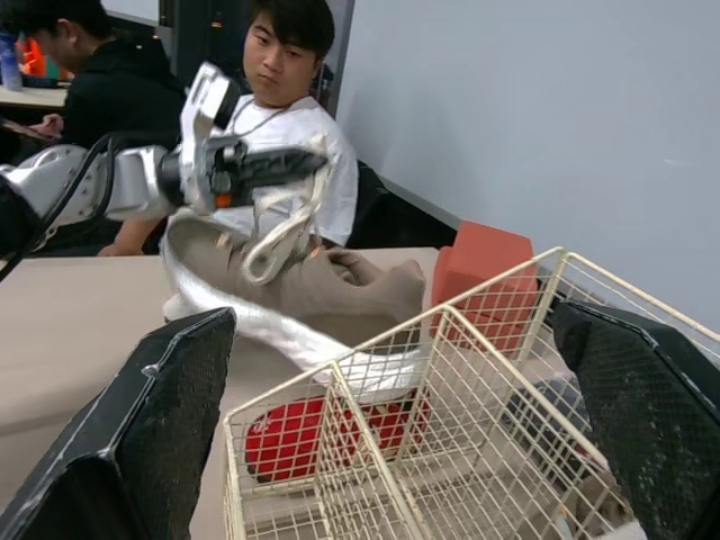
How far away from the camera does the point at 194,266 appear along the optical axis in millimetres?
383

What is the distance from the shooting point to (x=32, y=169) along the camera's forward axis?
314mm

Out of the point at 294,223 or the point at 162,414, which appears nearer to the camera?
the point at 162,414

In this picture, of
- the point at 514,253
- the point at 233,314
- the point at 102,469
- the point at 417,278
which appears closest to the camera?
the point at 102,469

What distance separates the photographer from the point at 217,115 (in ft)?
1.170

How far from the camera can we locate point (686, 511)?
63 millimetres

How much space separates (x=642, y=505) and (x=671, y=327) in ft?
0.099

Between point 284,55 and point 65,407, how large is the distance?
2.519 feet

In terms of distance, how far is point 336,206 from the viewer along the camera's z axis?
0.927 metres

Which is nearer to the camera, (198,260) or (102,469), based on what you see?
(102,469)

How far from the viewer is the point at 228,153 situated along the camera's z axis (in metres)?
0.379

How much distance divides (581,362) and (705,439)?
1.25 inches

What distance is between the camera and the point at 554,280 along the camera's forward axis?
0.309 metres

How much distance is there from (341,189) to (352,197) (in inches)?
1.16

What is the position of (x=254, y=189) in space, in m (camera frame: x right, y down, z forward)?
(-0.093, -0.076, 0.400)

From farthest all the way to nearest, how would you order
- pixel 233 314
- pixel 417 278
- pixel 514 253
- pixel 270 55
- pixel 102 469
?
pixel 270 55
pixel 514 253
pixel 417 278
pixel 233 314
pixel 102 469

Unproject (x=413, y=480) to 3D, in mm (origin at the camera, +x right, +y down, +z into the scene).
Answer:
(43, 162, 341)

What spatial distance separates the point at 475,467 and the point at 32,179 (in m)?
0.407

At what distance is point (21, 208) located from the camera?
0.996 feet

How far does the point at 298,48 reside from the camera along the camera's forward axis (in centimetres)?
88.5

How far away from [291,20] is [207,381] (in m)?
0.929

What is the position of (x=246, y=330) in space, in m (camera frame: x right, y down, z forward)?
(-0.092, 0.048, 0.368)

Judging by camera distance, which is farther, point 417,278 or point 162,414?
point 417,278
